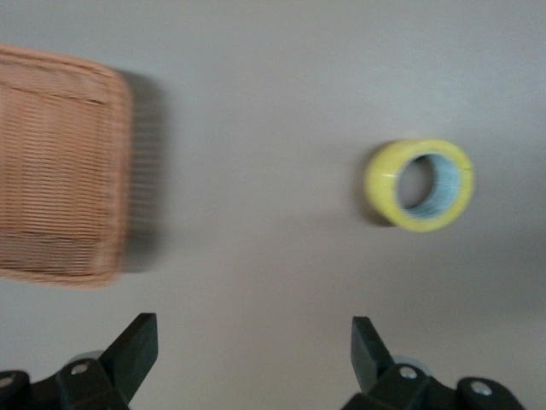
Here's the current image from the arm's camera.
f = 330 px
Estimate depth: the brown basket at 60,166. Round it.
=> Approx. 39 cm
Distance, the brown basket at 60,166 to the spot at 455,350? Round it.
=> Approx. 59 cm
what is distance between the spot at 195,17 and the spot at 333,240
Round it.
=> Approx. 31 cm
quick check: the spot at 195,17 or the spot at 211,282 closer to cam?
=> The spot at 195,17
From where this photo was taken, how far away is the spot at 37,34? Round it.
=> Approx. 36 cm
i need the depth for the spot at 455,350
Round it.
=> Approx. 48 cm
